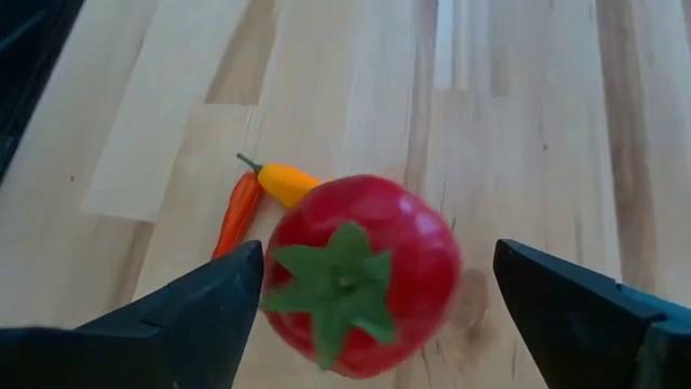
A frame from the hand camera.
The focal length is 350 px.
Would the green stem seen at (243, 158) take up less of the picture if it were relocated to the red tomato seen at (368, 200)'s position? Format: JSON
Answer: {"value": "no"}
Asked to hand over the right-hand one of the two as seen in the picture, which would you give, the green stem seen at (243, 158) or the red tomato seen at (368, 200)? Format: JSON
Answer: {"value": "the red tomato"}
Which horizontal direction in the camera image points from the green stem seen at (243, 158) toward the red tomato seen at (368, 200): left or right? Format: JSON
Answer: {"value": "right"}
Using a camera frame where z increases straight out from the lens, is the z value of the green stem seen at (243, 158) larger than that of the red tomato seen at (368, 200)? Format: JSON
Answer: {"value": "yes"}
